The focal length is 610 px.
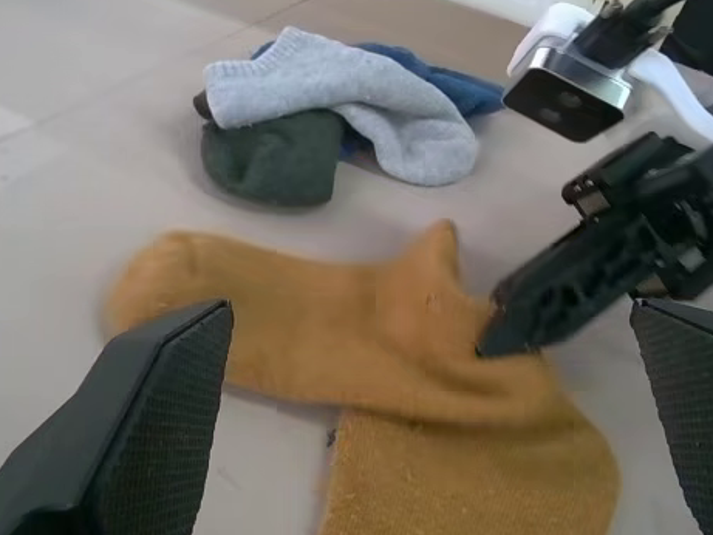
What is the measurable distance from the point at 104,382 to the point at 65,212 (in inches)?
8.95

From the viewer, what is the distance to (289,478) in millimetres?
196

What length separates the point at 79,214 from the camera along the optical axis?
0.271 metres

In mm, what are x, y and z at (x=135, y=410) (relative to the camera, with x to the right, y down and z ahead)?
(-24, 16, 66)

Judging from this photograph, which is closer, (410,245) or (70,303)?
(70,303)

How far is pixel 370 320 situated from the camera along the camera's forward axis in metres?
0.242

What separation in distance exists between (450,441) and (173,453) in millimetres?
149

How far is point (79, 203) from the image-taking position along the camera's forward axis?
277mm

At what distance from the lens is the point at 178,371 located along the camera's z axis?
3.04 inches

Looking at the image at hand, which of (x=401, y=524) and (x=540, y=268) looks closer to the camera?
(x=401, y=524)

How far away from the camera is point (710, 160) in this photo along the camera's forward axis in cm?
21.0

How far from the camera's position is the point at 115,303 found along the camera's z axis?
0.227 m

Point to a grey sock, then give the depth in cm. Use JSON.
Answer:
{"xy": [347, 96], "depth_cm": 32.0}

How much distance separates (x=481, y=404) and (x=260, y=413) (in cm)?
7.9

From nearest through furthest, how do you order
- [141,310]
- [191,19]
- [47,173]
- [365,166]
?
[141,310] → [47,173] → [365,166] → [191,19]

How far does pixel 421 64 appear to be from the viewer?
0.424 metres

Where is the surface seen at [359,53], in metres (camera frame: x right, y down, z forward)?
(0.002, -0.116, 0.328)

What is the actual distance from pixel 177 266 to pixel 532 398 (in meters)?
0.143
